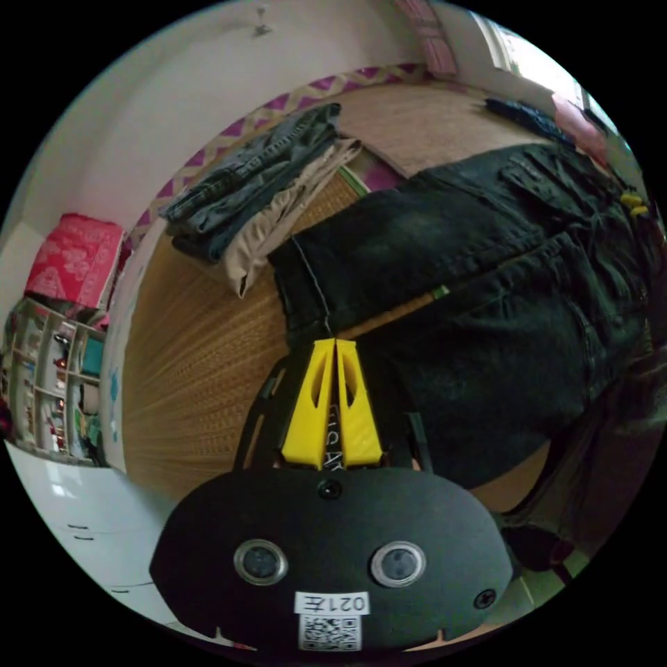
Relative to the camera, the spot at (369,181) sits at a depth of 0.311m.
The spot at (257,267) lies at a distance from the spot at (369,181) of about 0.276m.
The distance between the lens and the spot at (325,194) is 0.304m.
